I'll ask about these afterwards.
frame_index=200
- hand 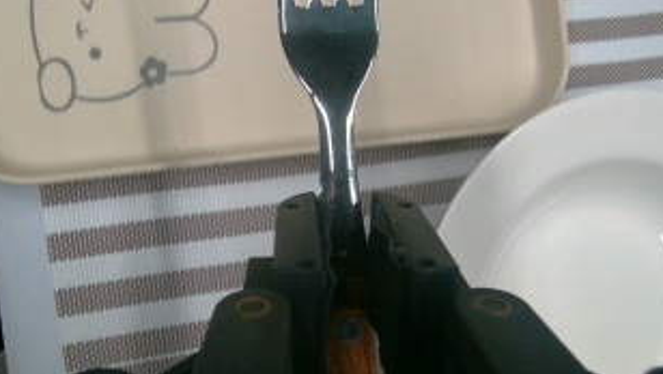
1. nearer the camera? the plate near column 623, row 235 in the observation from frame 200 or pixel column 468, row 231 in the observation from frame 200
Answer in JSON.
{"result": "pixel column 468, row 231 in the observation from frame 200"}
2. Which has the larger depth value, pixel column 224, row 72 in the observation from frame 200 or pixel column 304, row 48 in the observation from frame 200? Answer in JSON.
{"result": "pixel column 224, row 72 in the observation from frame 200"}
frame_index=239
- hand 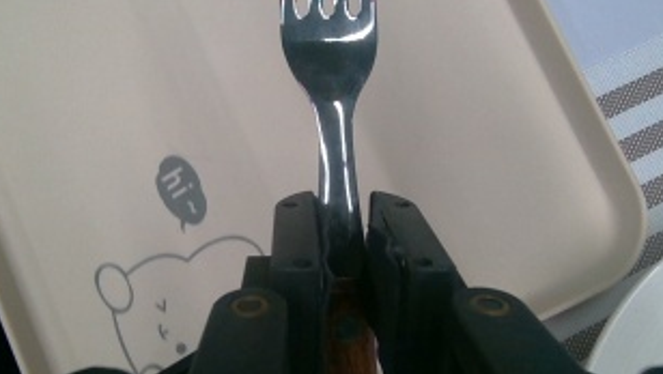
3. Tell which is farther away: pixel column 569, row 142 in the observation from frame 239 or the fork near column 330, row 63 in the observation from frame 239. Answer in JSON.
{"result": "pixel column 569, row 142 in the observation from frame 239"}
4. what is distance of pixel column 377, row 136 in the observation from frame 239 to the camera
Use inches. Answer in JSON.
{"result_in": 8.5}
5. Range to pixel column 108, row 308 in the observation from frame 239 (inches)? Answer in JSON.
{"result_in": 7.6}
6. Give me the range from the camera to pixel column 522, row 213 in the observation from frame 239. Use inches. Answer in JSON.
{"result_in": 8.6}
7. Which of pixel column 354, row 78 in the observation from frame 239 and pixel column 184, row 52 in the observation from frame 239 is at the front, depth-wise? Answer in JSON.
{"result": "pixel column 354, row 78 in the observation from frame 239"}
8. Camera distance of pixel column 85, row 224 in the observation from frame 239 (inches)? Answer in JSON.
{"result_in": 7.8}
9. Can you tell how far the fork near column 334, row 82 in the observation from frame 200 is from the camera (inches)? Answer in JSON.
{"result_in": 3.8}
